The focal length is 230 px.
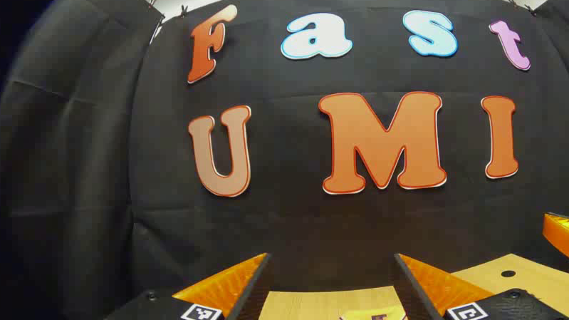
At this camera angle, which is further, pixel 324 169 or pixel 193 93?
pixel 193 93

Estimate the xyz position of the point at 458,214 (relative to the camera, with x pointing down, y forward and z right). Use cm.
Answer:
(22.8, 60.7, 60.1)

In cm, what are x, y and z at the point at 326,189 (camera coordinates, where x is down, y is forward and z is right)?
(10.7, 69.6, 12.9)

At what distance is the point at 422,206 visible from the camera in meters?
0.639

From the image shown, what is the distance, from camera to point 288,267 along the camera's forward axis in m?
0.715

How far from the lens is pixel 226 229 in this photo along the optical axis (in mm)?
761

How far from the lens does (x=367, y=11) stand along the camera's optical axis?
2.483 feet

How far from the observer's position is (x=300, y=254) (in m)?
0.709

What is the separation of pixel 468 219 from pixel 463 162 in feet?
0.803

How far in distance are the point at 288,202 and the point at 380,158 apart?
0.334 meters

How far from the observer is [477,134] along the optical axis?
0.602 meters

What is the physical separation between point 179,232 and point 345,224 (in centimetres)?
62.7

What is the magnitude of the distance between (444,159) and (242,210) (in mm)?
715

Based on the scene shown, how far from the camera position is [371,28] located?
2.423 ft

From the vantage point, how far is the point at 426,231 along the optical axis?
0.630m

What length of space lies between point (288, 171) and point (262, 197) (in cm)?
13.1

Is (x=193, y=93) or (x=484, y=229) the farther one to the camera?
(x=193, y=93)

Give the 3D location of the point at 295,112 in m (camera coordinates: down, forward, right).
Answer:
(-0.180, 0.745, 0.032)

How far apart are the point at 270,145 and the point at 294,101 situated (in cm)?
18.5

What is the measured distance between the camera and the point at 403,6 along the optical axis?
72.4cm
